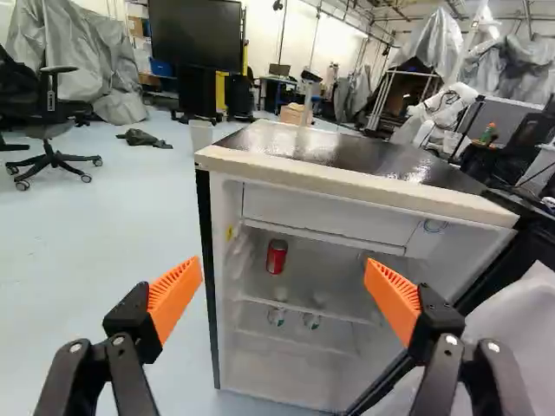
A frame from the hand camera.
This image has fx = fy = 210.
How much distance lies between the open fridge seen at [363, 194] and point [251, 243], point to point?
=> ~41.8 cm
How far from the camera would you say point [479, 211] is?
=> ~26.5 cm
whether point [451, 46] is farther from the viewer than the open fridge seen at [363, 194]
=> Yes
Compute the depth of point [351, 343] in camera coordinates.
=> ~66.0 cm
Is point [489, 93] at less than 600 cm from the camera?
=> Yes
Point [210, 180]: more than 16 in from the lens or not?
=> No
